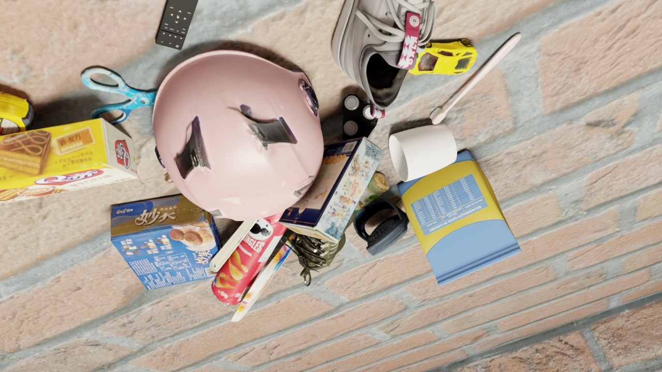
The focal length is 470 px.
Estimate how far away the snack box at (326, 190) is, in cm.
68.9
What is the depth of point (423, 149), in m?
0.757
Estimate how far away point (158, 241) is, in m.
0.820
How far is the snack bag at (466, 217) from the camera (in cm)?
86.9
